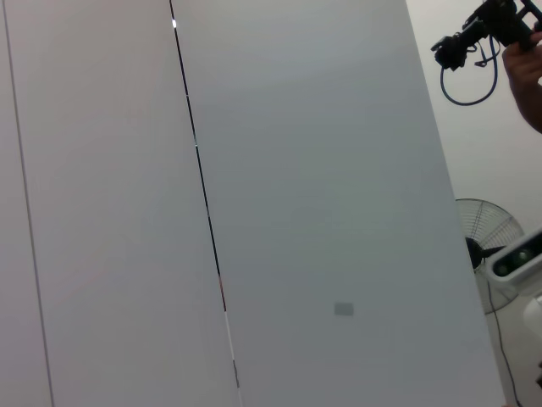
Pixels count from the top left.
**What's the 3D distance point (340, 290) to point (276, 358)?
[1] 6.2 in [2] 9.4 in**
[1] 6.2 in

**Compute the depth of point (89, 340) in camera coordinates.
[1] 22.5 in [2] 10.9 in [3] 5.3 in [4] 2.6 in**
[1] 22.5 in

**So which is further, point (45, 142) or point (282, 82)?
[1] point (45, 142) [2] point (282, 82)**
[2] point (282, 82)

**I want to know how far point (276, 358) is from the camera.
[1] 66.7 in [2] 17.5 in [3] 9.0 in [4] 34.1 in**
[4] 34.1 in

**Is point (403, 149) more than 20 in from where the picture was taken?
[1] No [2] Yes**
[2] Yes

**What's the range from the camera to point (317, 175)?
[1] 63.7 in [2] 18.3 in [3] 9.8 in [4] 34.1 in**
[4] 34.1 in

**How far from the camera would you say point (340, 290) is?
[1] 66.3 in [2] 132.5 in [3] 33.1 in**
[3] 33.1 in

